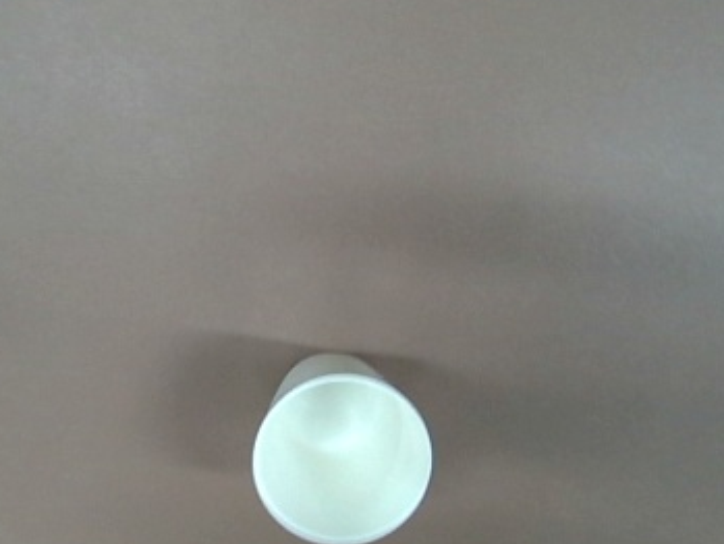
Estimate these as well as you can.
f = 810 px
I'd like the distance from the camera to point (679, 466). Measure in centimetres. I'd estimate 45.1 cm.
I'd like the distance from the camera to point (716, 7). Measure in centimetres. I'd estimate 41.5 cm.
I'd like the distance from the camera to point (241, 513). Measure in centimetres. I'd estimate 43.1 cm.
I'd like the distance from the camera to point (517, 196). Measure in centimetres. I'd estimate 41.9 cm.
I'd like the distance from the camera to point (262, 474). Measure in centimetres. I'd estimate 34.1 cm.
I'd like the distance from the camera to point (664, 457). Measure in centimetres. I'd estimate 44.9 cm.
